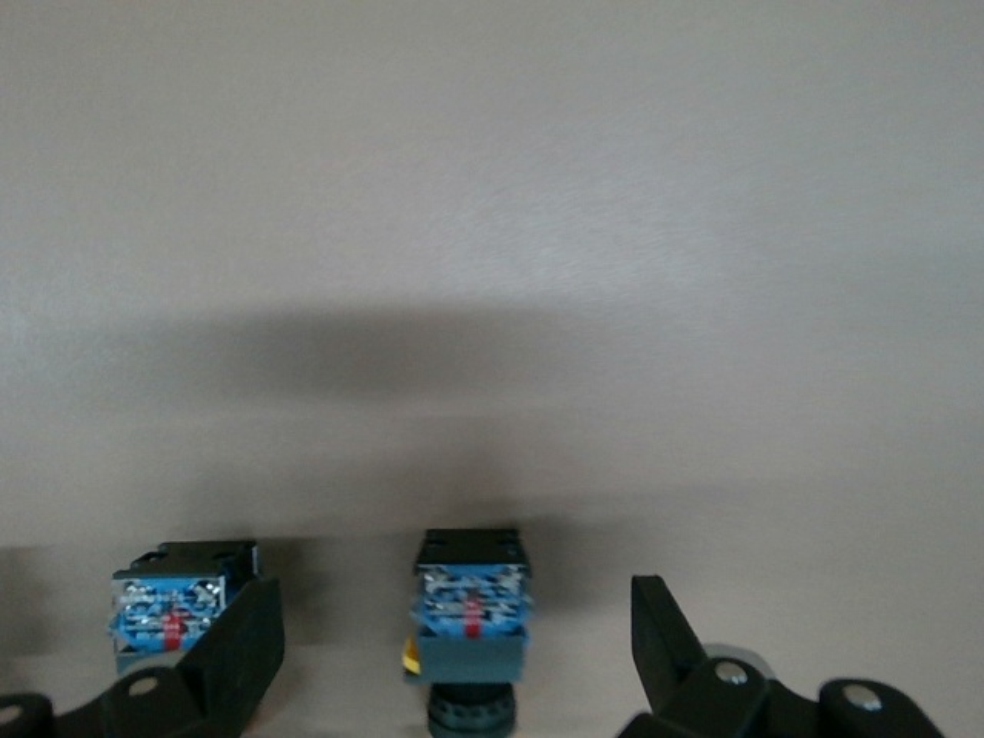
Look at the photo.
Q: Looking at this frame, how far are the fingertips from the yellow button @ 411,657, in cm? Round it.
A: 4 cm from the fingertips.
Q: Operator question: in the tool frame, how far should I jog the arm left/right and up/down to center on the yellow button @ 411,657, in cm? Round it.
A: You'd move 2 cm to the left and 3 cm down.
